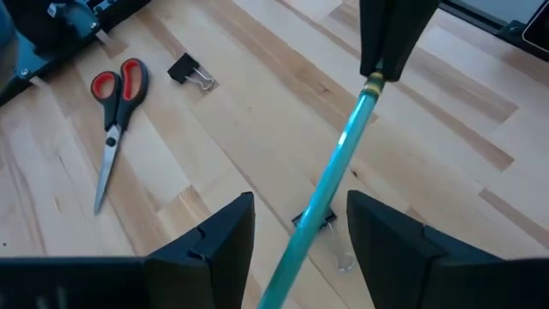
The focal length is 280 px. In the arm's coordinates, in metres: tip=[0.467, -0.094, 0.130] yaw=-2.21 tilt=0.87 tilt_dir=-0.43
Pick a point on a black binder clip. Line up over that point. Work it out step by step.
Black binder clip: pixel (185, 67)
Going straight down, the gripper lands at: (328, 256)
Error right in the image ≈ -0.147 m
Error up in the image ≈ 0.216 m
Image right, in the arm's axes = (cos(yaw), sin(yaw)) = (cos(-2.21), sin(-2.21)) = (-0.597, -0.803)
Image up, in the arm's axes = (-sin(yaw), cos(yaw)) = (0.803, -0.597)
Move = error right × image right + error up × image up = -0.147 × (-0.597, -0.803) + 0.216 × (0.803, -0.597) = (0.261, -0.011) m
New position = tip + move = (0.467, -0.094) + (0.261, -0.011) = (0.728, -0.105) m
Distance to move = √(0.261² + (-0.011)²) = 0.261 m
Lined up before moving (within 0.02 m)? 0.261 ≥ 0.02, so no
